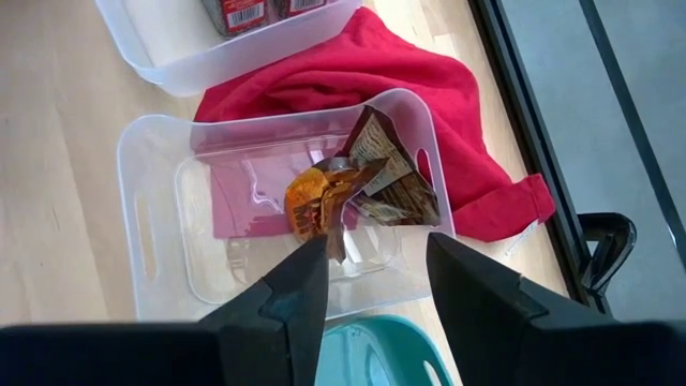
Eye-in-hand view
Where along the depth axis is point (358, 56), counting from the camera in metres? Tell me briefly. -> Around 0.27 m.
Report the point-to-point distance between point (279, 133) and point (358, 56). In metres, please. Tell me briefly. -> 0.09 m or so.
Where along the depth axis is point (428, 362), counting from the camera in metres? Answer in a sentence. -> I'd estimate 0.23 m.
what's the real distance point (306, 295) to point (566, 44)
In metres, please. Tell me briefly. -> 1.80 m
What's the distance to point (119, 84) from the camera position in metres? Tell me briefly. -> 0.28 m from the camera.
